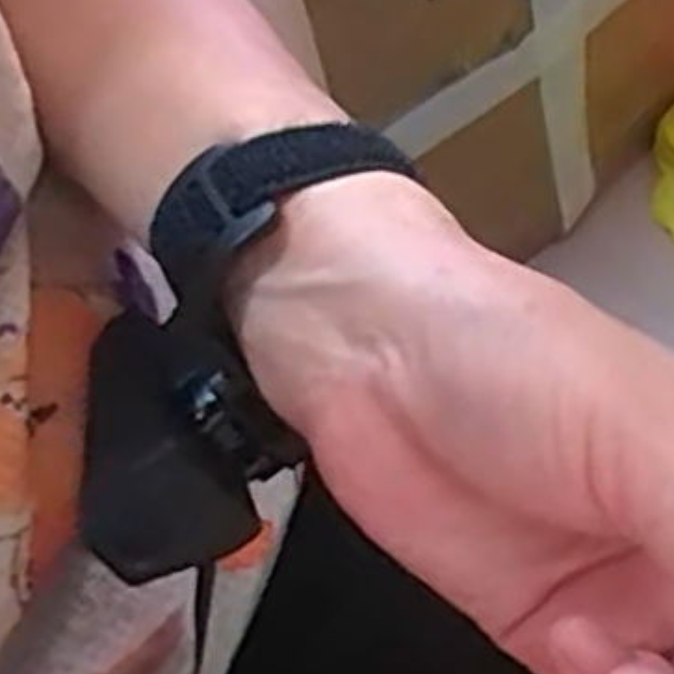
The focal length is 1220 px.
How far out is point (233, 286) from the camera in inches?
10.64

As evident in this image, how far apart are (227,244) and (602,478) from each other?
0.10 meters

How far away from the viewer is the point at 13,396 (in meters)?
0.30

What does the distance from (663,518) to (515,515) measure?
3.6cm

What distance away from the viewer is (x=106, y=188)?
31.6 cm

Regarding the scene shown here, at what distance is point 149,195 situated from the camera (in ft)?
1.01

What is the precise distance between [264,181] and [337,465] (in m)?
0.06

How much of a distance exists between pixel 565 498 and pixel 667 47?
776 mm

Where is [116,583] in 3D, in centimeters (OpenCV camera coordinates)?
(-5.7, 6.5, 35.5)

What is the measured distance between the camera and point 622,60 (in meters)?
0.94

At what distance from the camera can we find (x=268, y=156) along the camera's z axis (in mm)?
271

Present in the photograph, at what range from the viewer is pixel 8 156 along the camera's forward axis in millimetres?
300

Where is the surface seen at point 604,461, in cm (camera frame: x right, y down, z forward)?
(4.6, 2.2, 21.3)

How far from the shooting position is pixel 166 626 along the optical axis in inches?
14.60

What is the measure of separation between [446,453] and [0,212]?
5.17 inches

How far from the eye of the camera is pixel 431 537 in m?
0.25

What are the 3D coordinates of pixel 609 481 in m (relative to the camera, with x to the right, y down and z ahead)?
(0.048, 0.025, 0.213)

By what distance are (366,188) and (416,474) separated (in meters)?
0.06
